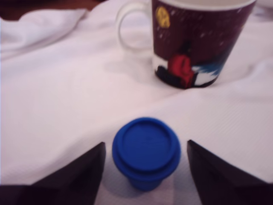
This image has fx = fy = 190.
object width the blue coffee capsule at 145,150 (meters): 0.04
farther from viewpoint the blue coffee capsule at 145,150 vs the white cloth at 63,106: white cloth
